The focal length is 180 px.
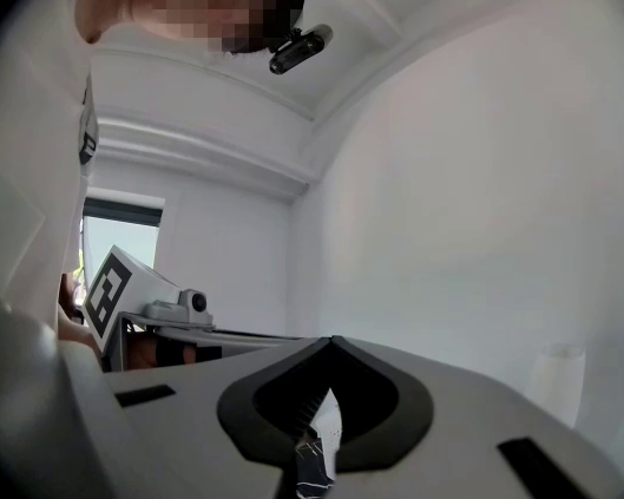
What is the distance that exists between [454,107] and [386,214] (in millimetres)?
602

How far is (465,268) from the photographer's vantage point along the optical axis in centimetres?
47.7

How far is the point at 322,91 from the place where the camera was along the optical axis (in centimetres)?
166.9

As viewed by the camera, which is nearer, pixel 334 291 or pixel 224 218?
pixel 334 291

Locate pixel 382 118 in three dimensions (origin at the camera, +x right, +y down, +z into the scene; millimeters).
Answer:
(400, -790, 872)

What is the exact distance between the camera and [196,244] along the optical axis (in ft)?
4.068

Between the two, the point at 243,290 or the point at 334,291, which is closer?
the point at 334,291

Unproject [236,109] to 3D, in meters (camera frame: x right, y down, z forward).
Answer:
(-0.781, -1.372, 1.462)

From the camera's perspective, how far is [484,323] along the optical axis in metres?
0.392

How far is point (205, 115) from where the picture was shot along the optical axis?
4.297ft

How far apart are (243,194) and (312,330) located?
1231 millimetres

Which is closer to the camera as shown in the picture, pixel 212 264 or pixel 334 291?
pixel 334 291

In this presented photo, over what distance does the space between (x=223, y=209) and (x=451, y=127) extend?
5.101 feet

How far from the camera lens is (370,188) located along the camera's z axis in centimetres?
89.7

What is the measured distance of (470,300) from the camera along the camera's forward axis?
448mm

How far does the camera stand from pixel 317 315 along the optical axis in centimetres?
115.1

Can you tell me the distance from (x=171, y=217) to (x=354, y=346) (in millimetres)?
1545

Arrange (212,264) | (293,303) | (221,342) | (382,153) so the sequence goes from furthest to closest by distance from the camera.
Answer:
(293,303) > (212,264) > (382,153) > (221,342)

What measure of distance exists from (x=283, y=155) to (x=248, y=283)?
4.081 feet

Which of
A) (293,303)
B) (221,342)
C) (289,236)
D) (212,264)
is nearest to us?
(221,342)

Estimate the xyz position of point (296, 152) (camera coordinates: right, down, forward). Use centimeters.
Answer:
(-17.6, -100.0, 173.1)

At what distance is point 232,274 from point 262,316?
0.420m

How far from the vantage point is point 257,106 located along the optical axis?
5.185 ft
